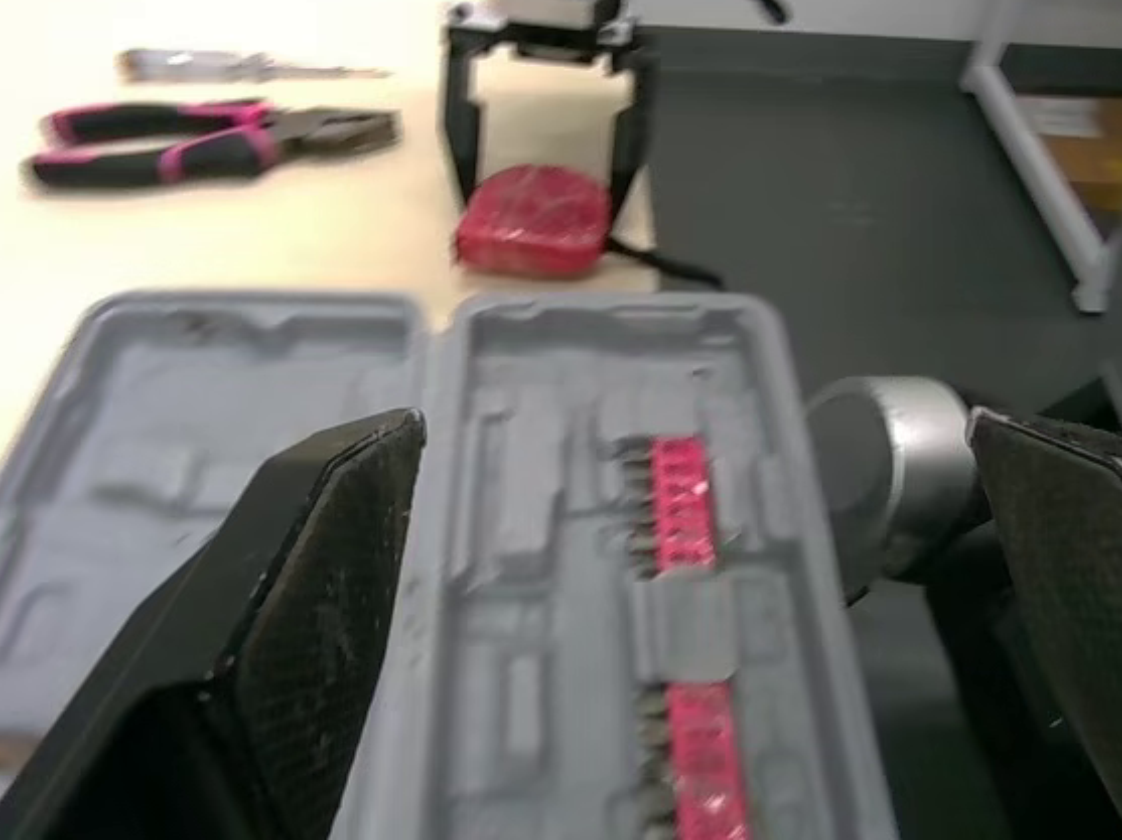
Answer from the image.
Q1. Quick check: width of the flat red tape measure at 538,220? [mm]
A1. Best guess: 60 mm.

Q2. How far does the camera sit from the flat red tape measure at 538,220? [mm]
A2. Looks like 319 mm.

